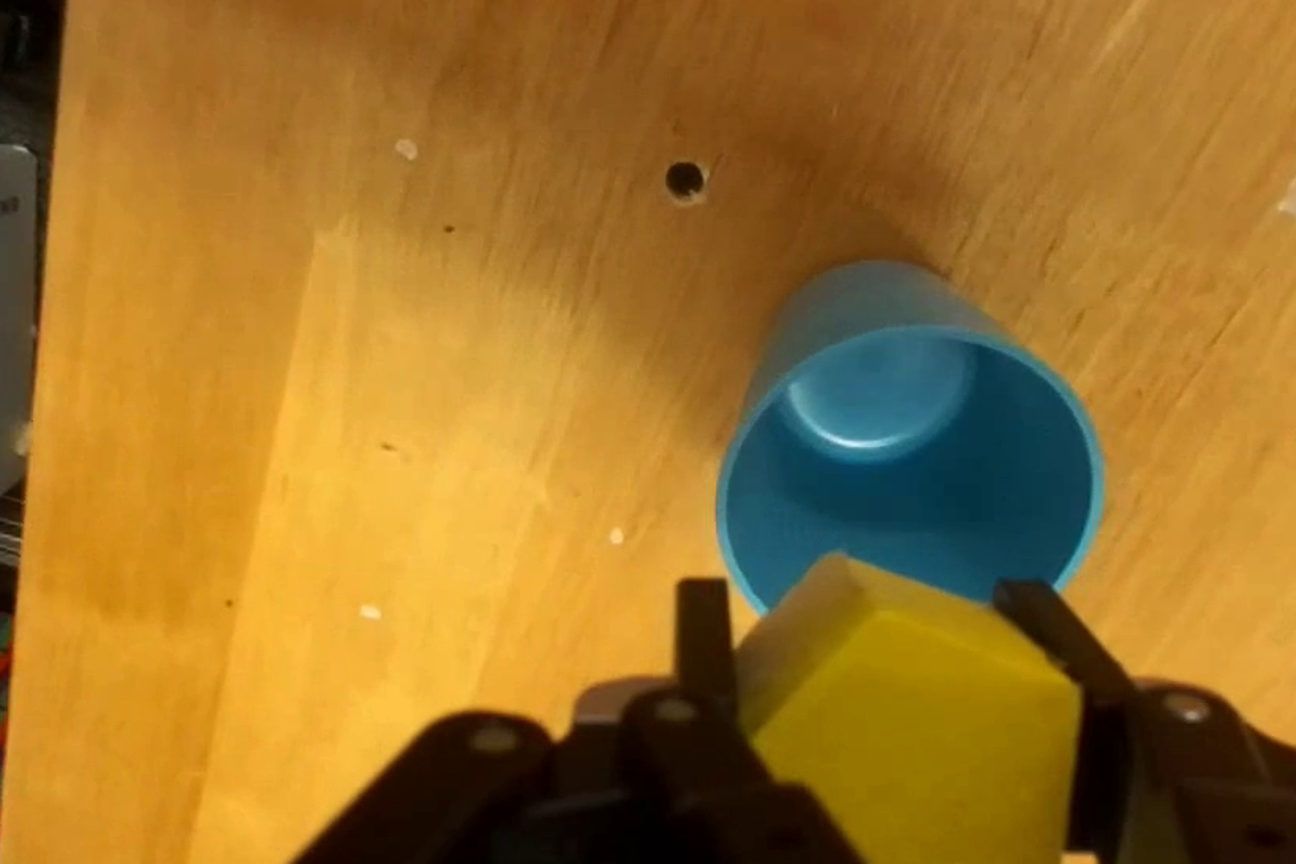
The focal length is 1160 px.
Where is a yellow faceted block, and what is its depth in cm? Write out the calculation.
Pixel: (907, 703)
Opposite edges: (788, 594), (1058, 863)
Span in pixels = √((1058 - 788)² + (863 - 594)²) = 381 px
True span ≈ 4.6 cm
Depth = focal length × true span / span in pixels = 1160 × 4.6 / 381 = 14.0 cm
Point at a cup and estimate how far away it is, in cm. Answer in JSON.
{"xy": [914, 450], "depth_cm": 30.6}
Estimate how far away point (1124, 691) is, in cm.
13.3
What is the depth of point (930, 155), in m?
0.286
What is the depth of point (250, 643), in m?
0.370
